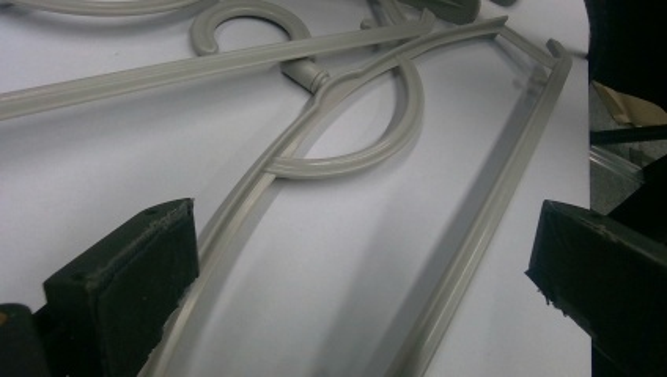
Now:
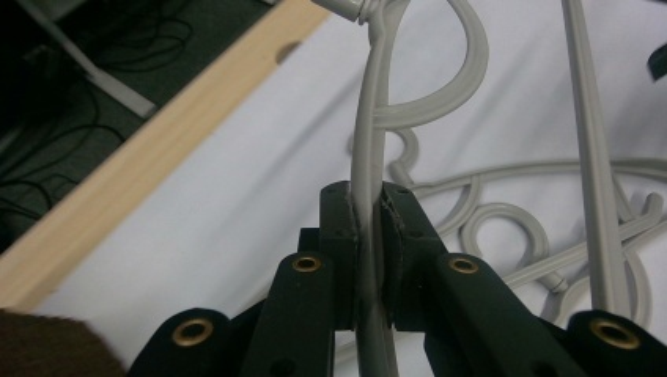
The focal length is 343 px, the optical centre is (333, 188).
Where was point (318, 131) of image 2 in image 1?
out of view
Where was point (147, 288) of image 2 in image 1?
out of view
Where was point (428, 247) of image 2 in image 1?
on the gripper
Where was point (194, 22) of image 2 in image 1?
out of view
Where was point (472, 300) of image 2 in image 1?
on the gripper
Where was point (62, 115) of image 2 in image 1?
out of view
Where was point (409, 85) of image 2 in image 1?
out of view
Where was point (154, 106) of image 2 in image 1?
out of view
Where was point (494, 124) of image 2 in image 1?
out of view
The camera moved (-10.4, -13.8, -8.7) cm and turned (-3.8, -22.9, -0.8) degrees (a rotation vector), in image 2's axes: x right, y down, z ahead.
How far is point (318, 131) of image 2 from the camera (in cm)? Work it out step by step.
Same point in image 1: out of view, so can't triangulate
Depth by eye ≈ 35.2 cm
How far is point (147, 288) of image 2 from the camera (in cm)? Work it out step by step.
Same point in image 1: out of view, so can't triangulate
Depth by eye ≈ 29.8 cm
